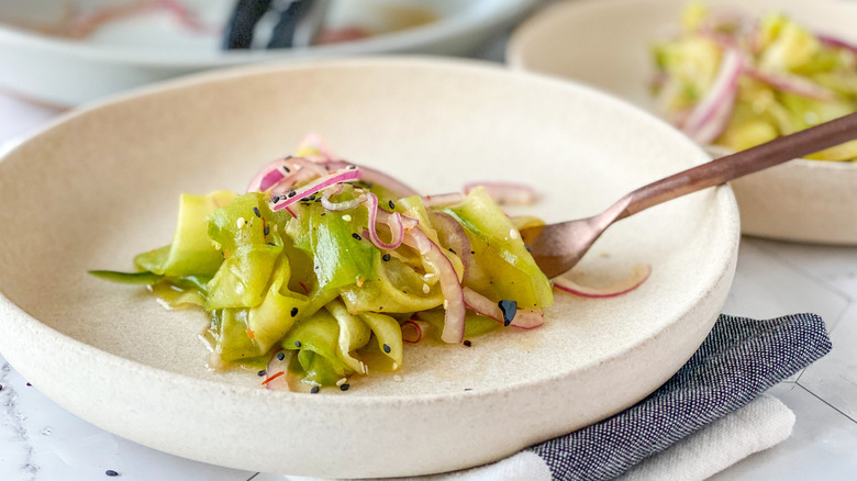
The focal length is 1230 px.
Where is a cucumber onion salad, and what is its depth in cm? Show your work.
Position in the image: (345, 268)
Edges: (95, 272), (644, 272)
Apparent size = 644 - 95 = 549 px
Physical size ~ 16.6 cm
Distance from the camera = focal length * physical size / apparent size = 1230 * 16.6 / 549 = 37.2 cm
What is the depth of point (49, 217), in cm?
43.2
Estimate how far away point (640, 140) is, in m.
0.470
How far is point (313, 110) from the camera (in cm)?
51.2
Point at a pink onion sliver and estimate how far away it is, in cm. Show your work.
Position in the image: (445, 284)
Edges: (419, 228), (463, 339)
Apparent size = sqrt((463 - 419)**2 + (339 - 228)**2) = 119 px
Physical size ~ 3.6 cm
Distance from the camera = focal length * physical size / apparent size = 1230 * 3.6 / 119 = 37.2 cm
